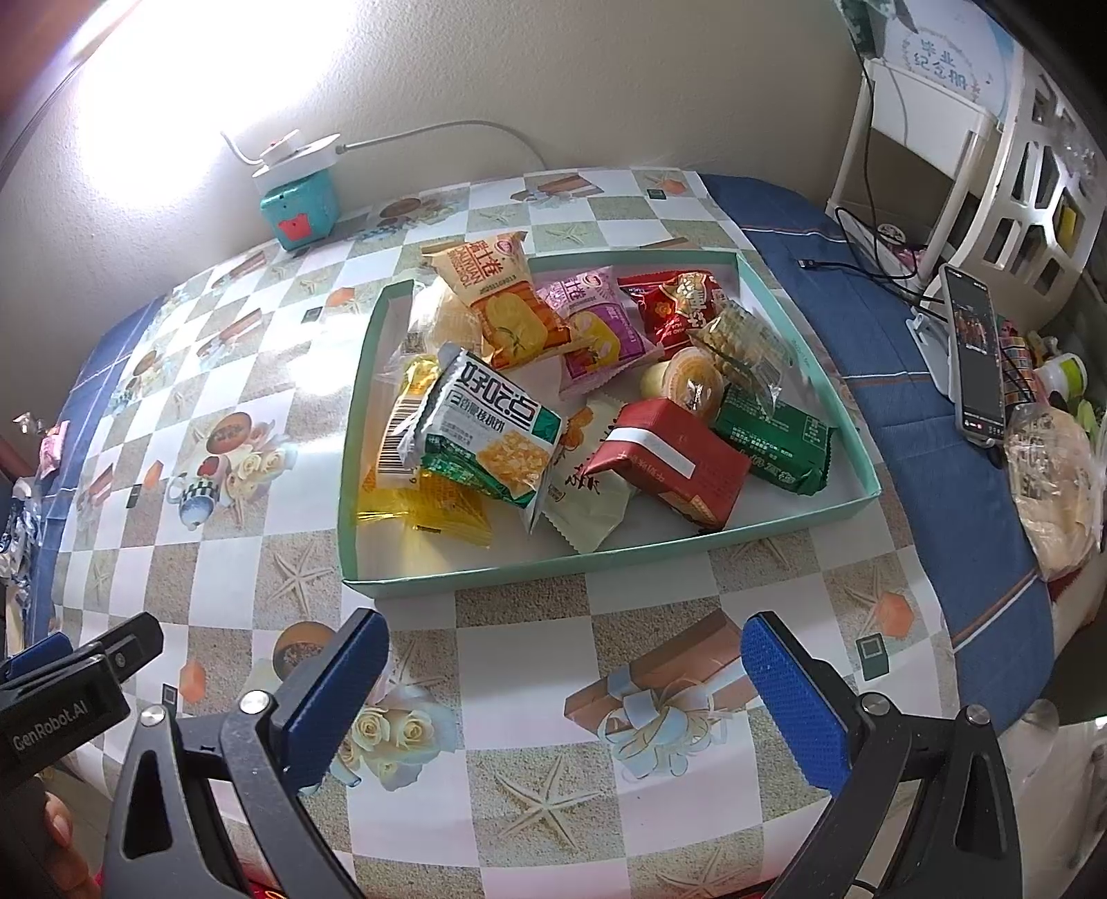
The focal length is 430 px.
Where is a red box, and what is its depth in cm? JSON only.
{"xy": [659, 445], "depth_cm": 19.0}
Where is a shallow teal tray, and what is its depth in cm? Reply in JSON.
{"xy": [858, 460], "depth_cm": 20.9}
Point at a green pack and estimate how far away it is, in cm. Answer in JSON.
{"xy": [789, 445], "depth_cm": 21.0}
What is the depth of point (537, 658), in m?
0.190
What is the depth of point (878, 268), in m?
0.355
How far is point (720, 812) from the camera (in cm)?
14.3
